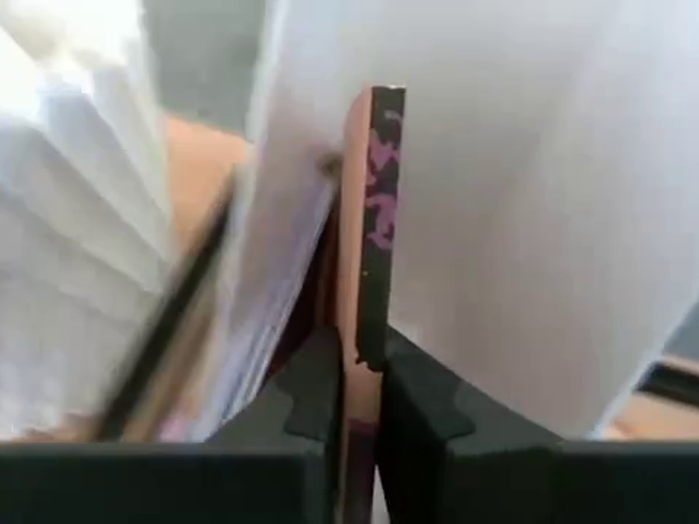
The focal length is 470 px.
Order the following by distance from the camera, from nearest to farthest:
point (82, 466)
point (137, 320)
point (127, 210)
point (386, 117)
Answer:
point (82, 466) → point (386, 117) → point (127, 210) → point (137, 320)

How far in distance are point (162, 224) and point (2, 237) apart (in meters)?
0.046

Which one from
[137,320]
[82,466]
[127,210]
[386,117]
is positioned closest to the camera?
[82,466]

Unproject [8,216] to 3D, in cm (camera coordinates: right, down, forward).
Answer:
(-6.7, -0.9, 8.7)

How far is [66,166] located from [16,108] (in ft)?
0.046

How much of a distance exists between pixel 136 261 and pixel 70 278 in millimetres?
20

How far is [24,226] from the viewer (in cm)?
9.1

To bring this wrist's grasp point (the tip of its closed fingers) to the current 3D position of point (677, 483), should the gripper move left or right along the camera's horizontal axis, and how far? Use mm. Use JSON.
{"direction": "right", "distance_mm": 22}

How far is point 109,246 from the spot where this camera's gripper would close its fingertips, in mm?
66

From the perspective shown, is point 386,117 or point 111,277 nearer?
point 386,117

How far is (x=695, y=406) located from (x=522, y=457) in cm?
41.7

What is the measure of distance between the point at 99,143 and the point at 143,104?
0.017m

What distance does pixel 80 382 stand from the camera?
0.458ft

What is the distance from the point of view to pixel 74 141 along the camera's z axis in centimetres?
9.0

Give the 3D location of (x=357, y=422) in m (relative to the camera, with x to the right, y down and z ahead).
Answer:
(0.001, 0.028, 0.083)

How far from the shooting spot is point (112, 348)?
5.59 inches

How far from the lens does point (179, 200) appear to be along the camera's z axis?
0.213 m

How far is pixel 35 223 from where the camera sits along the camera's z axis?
0.093m

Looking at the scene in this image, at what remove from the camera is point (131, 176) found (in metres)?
0.108

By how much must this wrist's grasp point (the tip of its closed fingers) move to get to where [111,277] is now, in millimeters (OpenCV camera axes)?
(-66, -14, 11)

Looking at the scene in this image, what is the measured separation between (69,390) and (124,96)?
0.307ft

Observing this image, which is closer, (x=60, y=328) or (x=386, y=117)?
(x=386, y=117)

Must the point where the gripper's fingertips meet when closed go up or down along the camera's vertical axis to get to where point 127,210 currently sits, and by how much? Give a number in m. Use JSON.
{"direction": "up", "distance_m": 0.031}

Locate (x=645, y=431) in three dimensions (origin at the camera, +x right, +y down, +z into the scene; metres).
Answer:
(0.211, 0.121, 0.351)

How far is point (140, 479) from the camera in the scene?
3.3 cm

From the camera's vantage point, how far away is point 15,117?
0.260 ft

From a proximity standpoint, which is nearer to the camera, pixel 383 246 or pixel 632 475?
pixel 632 475
